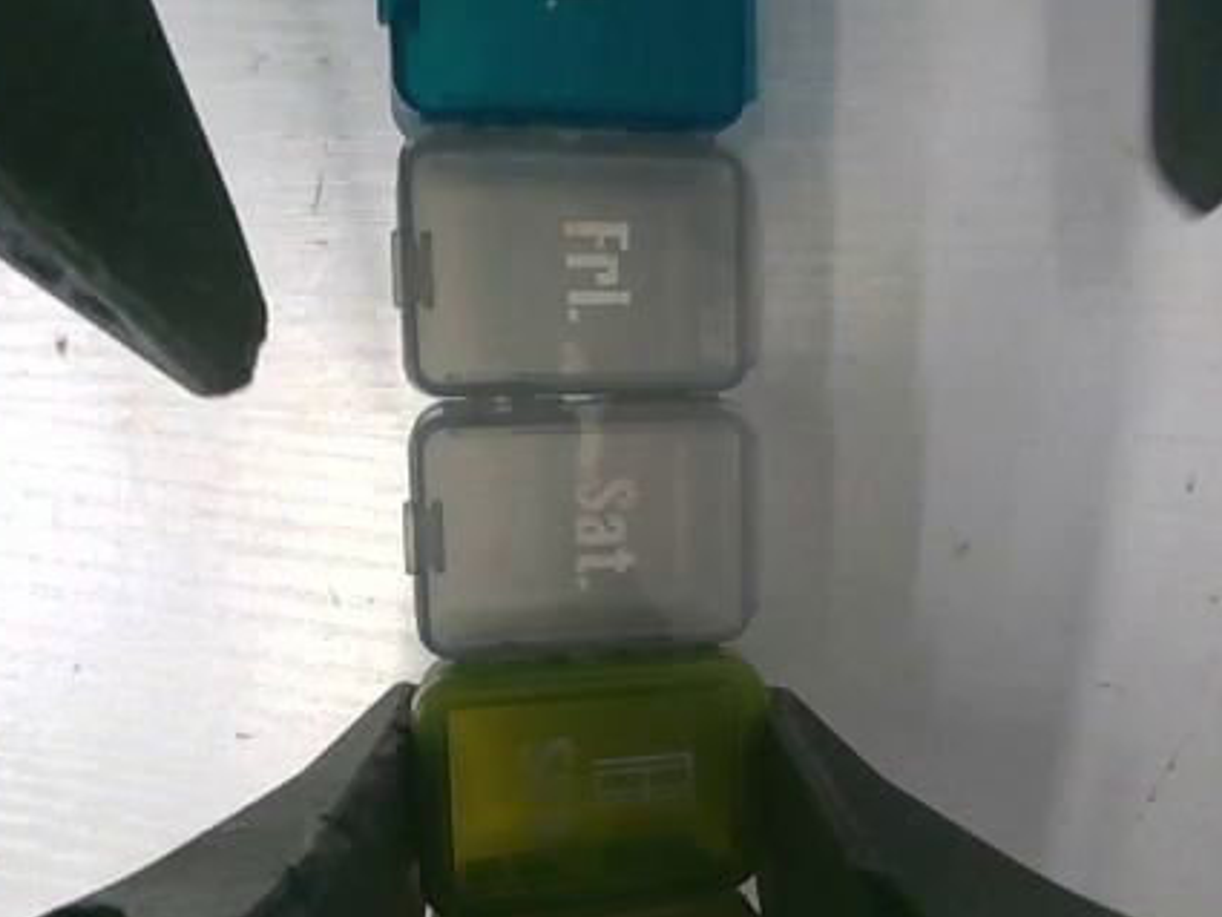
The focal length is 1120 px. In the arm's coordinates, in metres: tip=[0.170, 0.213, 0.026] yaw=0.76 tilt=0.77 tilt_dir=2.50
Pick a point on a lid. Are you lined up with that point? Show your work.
Lid: at (556, 4)
Spot straight below the gripper: (597, 712)
Gap right in the picture ≈ -0.001 m
Gap up in the picture ≈ 0.082 m
Picture right, in the arm's axes = (cos(yaw), sin(yaw)) = (cos(0.76), sin(0.76)) = (0.725, 0.689)
Picture up, in the arm's axes = (-sin(yaw), cos(yaw)) = (-0.689, 0.725)
Move = gap right × picture right + gap up × picture up = -0.001 × (0.725, 0.689) + 0.082 × (-0.689, 0.725) = (-0.057, 0.059) m
Target = tip + move = (0.170, 0.213) + (-0.057, 0.059) = (0.113, 0.272) m
Distance to move = √((-0.057)² + 0.059²) = 0.082 m
Lined up (within 0.02 m)? 0.082 ≥ 0.02, so no
